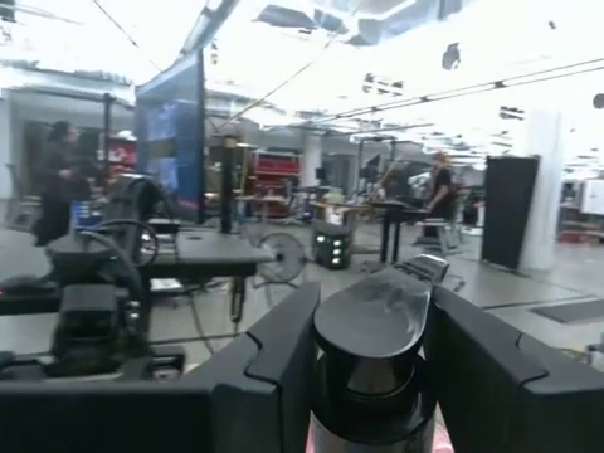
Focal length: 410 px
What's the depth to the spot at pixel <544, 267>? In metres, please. Roughly 5.46m
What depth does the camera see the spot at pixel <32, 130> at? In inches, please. Roughly 169in
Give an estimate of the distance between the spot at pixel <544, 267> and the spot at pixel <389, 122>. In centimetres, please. Roughly 297cm
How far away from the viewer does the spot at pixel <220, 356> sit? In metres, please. Roughly 0.07m
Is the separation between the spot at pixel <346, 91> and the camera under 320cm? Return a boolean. False
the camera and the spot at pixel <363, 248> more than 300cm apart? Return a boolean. True
